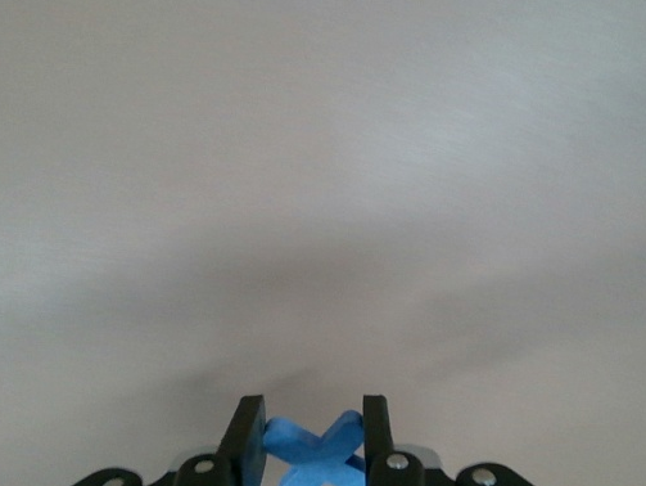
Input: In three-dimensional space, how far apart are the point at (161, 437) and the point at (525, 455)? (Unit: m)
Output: 0.176m
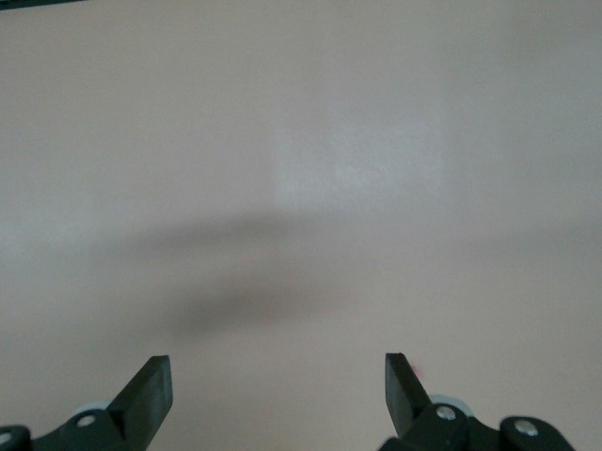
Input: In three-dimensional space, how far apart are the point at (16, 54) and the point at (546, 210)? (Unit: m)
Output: 0.594m
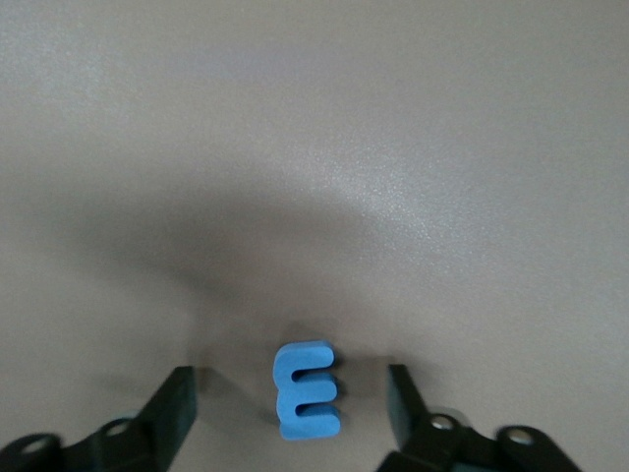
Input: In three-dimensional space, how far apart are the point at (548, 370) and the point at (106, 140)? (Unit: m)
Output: 0.197m
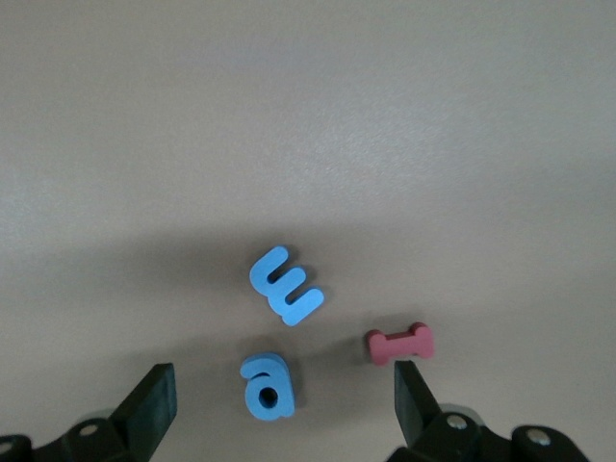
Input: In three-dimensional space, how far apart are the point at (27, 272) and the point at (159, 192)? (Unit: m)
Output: 0.078m
